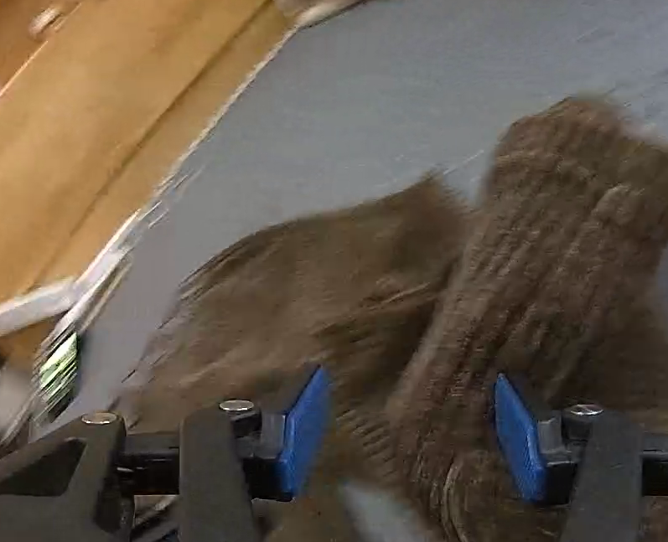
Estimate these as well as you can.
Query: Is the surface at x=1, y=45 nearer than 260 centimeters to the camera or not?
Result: yes
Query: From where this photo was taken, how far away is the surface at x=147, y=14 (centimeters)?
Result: 127.2 centimeters
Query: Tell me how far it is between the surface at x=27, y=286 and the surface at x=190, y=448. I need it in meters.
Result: 1.287 meters
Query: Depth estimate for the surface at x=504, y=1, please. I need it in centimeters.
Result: 62.8 centimeters
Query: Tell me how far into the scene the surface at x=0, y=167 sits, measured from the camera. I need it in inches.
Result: 46.3 inches
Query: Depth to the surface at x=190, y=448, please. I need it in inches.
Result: 3.4 inches
